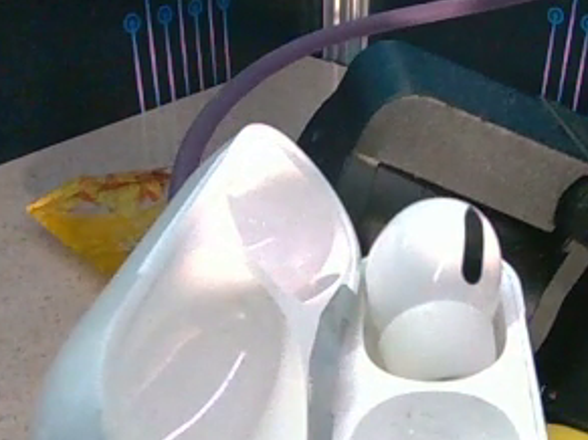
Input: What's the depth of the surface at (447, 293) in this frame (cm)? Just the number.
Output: 7.9
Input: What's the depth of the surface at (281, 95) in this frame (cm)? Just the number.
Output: 80.1
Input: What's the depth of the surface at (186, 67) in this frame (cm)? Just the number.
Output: 78.7
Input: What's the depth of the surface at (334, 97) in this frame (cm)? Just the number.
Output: 18.4
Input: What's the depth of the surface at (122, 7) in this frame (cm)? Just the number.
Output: 71.0
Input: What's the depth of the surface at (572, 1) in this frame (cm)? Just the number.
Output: 73.2
